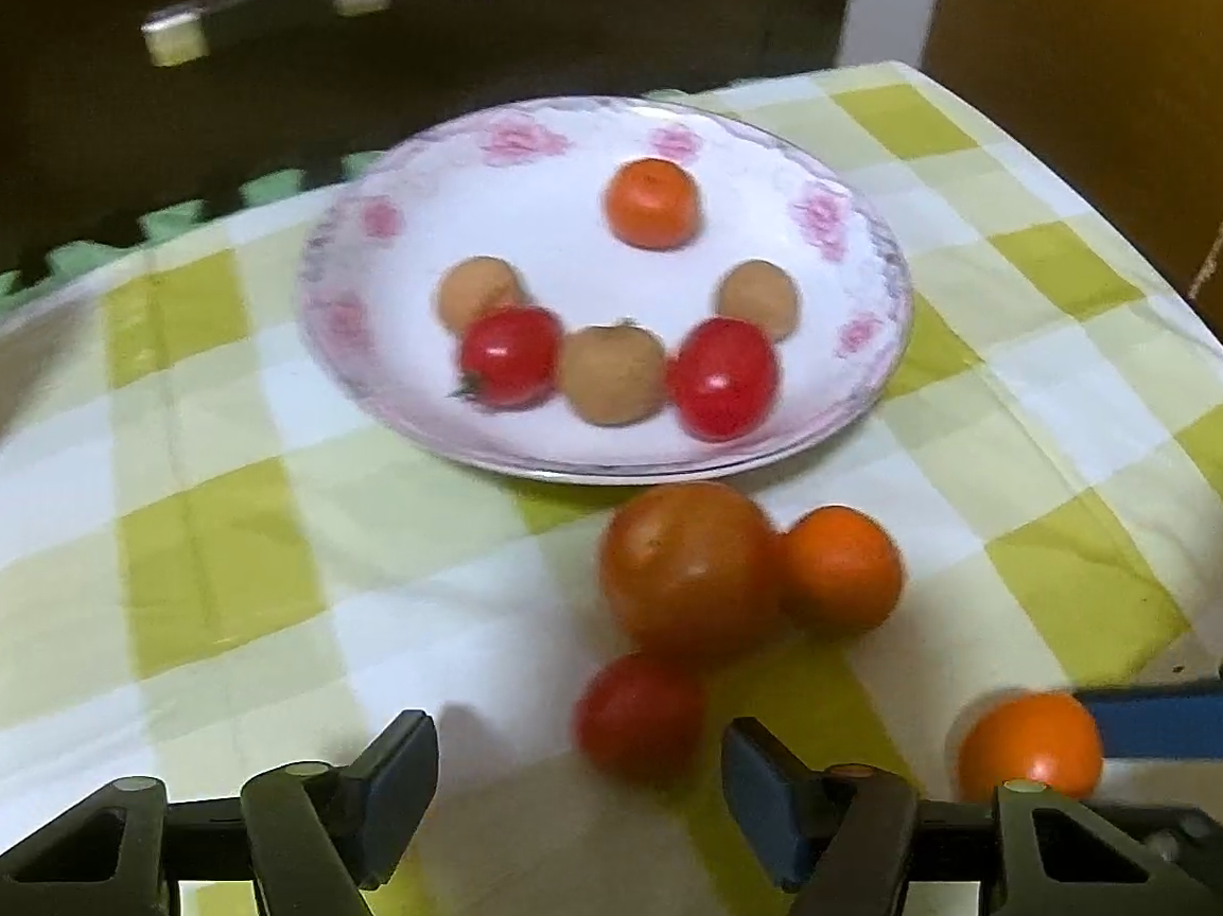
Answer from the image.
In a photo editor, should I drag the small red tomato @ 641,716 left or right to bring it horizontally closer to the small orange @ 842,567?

right

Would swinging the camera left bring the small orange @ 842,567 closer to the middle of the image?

no

